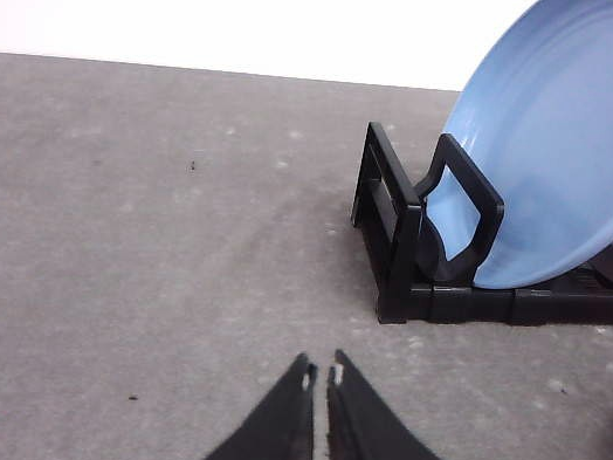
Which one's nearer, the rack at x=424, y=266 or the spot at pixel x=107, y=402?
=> the spot at pixel x=107, y=402
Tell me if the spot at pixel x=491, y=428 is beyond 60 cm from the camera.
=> No.
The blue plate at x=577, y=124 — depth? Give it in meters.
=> It's about 0.312 m away.
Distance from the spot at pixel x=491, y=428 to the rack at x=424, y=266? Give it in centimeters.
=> I get 10.3 cm.
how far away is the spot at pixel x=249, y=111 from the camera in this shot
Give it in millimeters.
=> About 592 mm.
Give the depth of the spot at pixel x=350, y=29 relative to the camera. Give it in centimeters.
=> I'd say 68.8 cm.
